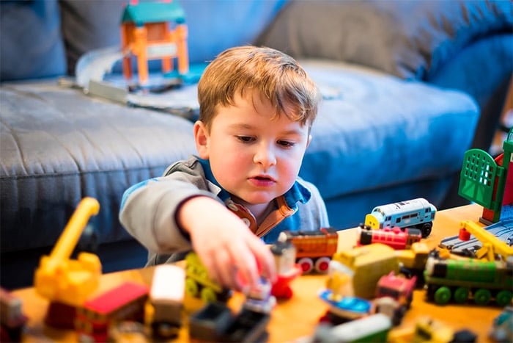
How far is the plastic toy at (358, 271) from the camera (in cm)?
66.9
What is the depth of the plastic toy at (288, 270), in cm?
65.4
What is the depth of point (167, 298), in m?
0.576
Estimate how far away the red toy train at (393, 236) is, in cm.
75.8
